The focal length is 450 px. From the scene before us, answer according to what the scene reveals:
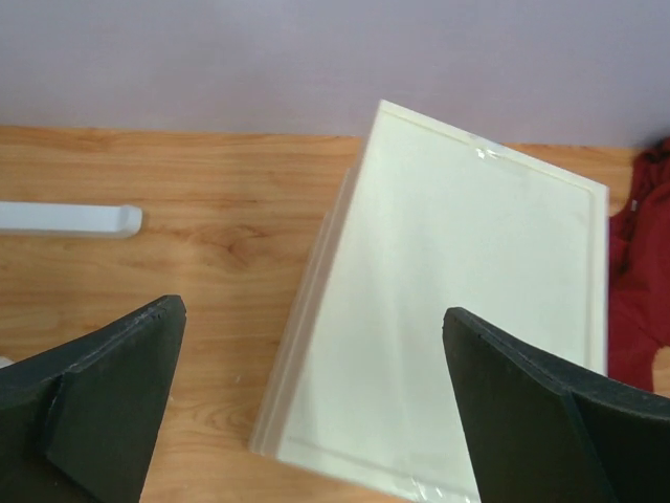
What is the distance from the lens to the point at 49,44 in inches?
15.70

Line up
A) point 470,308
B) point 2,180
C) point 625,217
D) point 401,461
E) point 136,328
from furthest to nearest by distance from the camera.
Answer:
1. point 625,217
2. point 2,180
3. point 470,308
4. point 401,461
5. point 136,328

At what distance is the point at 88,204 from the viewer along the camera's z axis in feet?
1.548

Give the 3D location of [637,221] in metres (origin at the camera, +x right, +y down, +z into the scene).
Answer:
(0.399, -0.039, 0.611)

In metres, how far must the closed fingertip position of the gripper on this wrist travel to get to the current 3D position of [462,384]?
0.051

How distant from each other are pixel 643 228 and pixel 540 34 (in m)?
0.292

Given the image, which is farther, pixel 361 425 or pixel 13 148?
pixel 13 148

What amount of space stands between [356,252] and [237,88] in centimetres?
31.1

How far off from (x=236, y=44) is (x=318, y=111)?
134 mm

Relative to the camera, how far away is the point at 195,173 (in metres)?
0.515

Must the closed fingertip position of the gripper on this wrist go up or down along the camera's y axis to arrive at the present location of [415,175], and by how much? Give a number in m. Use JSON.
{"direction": "up", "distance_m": 0.068}

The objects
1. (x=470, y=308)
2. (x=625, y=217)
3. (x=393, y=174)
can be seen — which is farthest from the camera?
(x=625, y=217)

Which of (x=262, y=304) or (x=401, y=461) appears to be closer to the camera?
(x=401, y=461)

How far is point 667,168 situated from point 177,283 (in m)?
0.672

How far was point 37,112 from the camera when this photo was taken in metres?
0.473

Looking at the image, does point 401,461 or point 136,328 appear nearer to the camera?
point 136,328

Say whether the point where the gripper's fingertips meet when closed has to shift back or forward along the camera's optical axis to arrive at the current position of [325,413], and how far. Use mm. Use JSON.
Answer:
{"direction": "forward", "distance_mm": 69}

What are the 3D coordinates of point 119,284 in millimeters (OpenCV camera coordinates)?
(-219, 34, 449)

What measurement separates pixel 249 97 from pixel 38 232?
0.852ft

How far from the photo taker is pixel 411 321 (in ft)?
0.812

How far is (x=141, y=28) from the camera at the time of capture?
400 mm

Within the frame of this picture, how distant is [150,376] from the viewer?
0.384 ft

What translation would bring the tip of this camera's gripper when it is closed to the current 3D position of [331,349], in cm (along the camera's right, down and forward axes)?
(0.5, 3.0, 8.2)

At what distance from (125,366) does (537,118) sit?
62.8 centimetres

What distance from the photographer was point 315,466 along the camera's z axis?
0.682 ft

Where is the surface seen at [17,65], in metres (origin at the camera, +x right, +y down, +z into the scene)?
(-0.303, -0.177, 0.414)

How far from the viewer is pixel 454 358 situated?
0.137 meters
